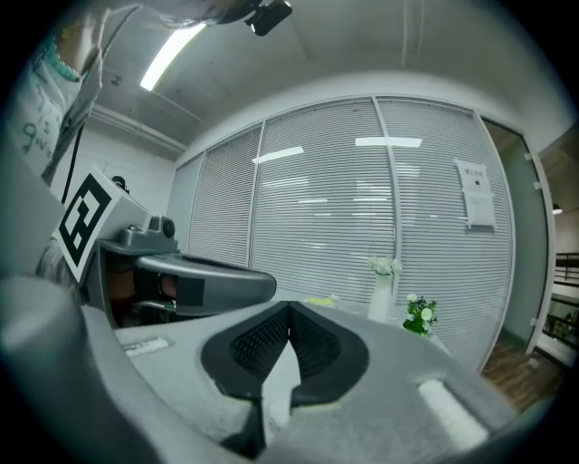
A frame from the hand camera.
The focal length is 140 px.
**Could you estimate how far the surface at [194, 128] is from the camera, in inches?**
82.5 inches.

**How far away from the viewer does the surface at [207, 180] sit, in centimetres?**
155.3 centimetres.

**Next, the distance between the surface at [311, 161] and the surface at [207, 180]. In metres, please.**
1.363 metres.

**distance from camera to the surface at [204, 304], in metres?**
0.074 metres.

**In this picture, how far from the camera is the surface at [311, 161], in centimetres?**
102.1 centimetres.

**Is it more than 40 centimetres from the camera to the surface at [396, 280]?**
Yep.

